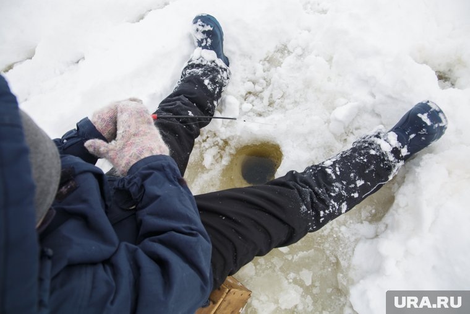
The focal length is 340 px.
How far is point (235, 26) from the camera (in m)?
1.204
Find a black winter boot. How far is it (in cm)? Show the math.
Location: (420, 127)
Edges: (401, 153), (440, 108)
Size in the image = sqrt((440 - 401)^2 + (153 - 108)^2) = 60 px
Real size ≈ 16.4 cm
Depth = focal length * real size / size in the image = 340 * 16.4 / 60 = 92.9 cm
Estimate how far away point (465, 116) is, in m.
0.950
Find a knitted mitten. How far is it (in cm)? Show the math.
Location: (129, 137)
Edges: (108, 160), (151, 116)
Size in the image = sqrt((151 - 108)^2 + (160 - 116)^2) = 62 px
Real size ≈ 13.5 cm
Depth = focal length * real size / size in the image = 340 * 13.5 / 62 = 74.0 cm
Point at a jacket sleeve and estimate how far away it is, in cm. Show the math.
Location: (78, 140)
Edges: (60, 154), (96, 128)
Size in the image = sqrt((96 - 60)^2 + (154 - 128)^2) = 44 px
Real size ≈ 10.2 cm
Depth = focal length * real size / size in the image = 340 * 10.2 / 44 = 78.8 cm
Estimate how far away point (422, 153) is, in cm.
97.7
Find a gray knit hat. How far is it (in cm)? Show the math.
Location: (42, 165)
Edges: (21, 110), (44, 214)
Size in the image = sqrt((44 - 21)^2 + (214 - 110)^2) = 107 px
Real size ≈ 14.3 cm
Depth = focal length * real size / size in the image = 340 * 14.3 / 107 = 45.4 cm
